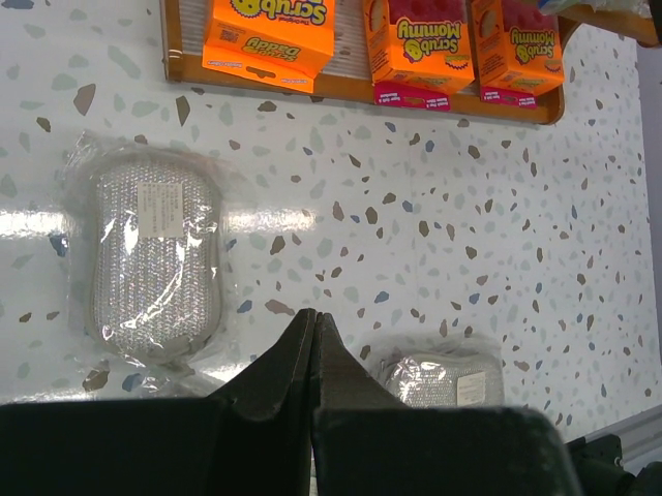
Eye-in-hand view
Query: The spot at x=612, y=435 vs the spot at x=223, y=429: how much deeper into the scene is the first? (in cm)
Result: Approx. 56.1 centimetres.
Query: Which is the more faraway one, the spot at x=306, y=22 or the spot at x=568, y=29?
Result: The spot at x=568, y=29.
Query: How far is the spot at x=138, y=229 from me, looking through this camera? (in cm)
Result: Approx. 28.1 centimetres.
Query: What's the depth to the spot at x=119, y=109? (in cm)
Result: Approx. 33.1 centimetres.
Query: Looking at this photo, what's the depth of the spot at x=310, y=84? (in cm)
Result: Approx. 38.0 centimetres.
